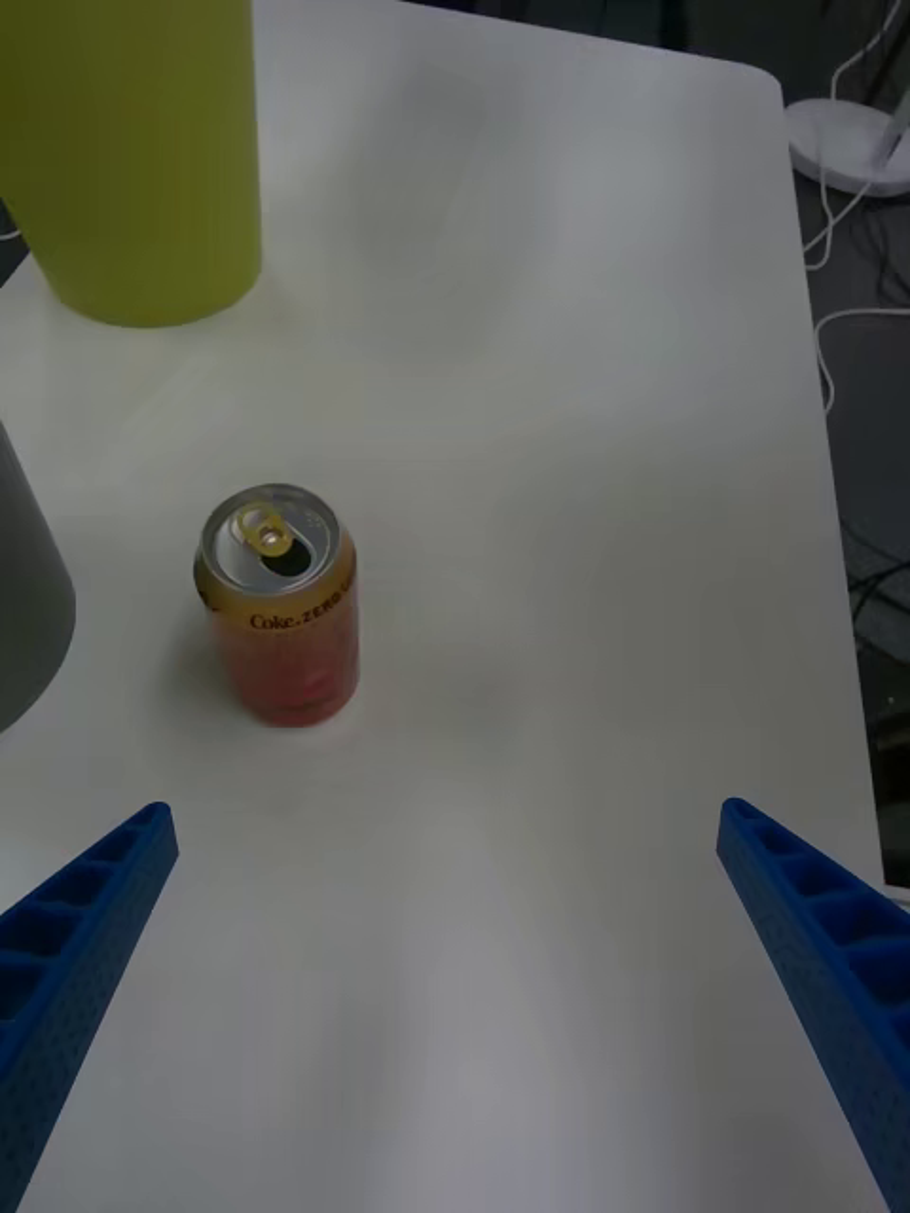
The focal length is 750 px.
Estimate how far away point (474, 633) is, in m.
0.428
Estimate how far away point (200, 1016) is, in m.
0.319
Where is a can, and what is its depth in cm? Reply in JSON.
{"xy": [277, 607], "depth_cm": 28.5}
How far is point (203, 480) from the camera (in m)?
0.466
